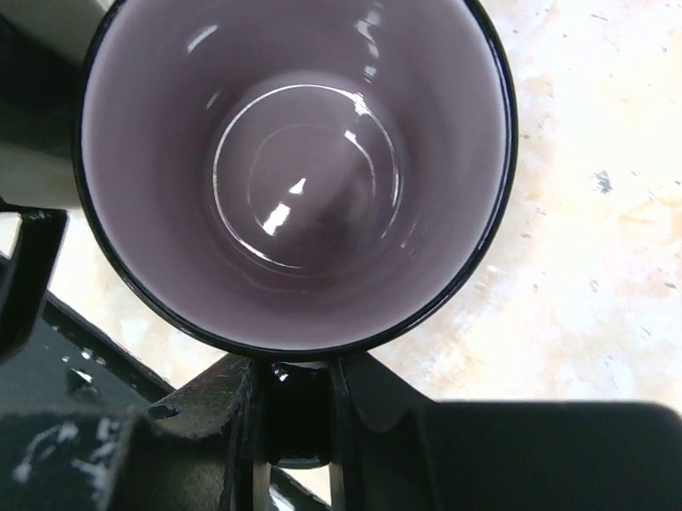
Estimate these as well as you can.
Q: What's the z-distance of the spot at pixel (125,244) from the camera? Reply in plain English.
A: The camera is 9.3 centimetres from the spot at pixel (125,244).
Q: i need the depth for the spot at pixel (442,161)
Reply in plain English.
A: About 11.6 centimetres from the camera.
Q: Would the spot at pixel (194,112) be farther from the viewpoint than the spot at pixel (1,105)? Return a boolean.
A: True
